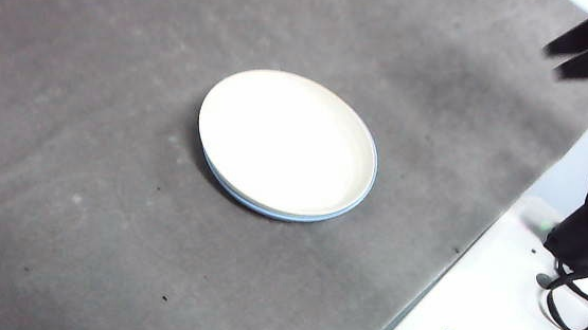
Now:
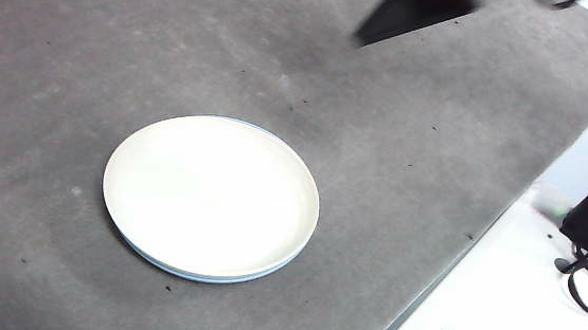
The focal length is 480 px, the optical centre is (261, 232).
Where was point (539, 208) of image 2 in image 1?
[526, 223]
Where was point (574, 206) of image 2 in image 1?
[560, 222]
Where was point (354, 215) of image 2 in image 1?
[346, 226]
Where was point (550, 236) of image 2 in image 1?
[534, 251]
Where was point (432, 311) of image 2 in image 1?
[416, 324]
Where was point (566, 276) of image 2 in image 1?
[546, 292]
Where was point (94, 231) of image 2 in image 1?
[94, 239]
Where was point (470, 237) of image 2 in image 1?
[457, 250]
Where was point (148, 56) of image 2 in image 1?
[149, 57]
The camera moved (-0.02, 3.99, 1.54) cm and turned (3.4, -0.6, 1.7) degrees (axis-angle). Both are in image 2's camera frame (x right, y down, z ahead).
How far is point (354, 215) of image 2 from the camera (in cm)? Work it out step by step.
Same point in image 1: (346, 226)
Lens distortion: small
Corrected for the turn = (346, 226) rotated by (-3.4, 0.6, -1.7) degrees = (351, 252)
Shift in y = 252 - 215 = 37 px
Pixels from centre = 252 - 232 = 20 px
Depth = (focal length * move down - pixels from centre * move ahead) / shift = (480 * 3.99 - 20 * 1.54) / 37 = (1915.2 - 30.8) / 37 = 1884.4 / 37 = 50.9 cm
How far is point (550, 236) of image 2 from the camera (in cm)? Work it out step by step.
Same point in image 1: (534, 251)
Lens distortion: small
Corrected for the turn = (534, 251) rotated by (-3.4, 0.6, -1.7) degrees = (543, 272)
Shift in y = 272 - 236 = 36 px
Pixels from centre = 272 - 232 = 40 px
Depth = (focal length * move down - pixels from centre * move ahead) / shift = (480 * 3.99 - 40 * 1.54) / 36 = (1915.2 - 61.6) / 36 = 1853.6 / 36 = 51.5 cm
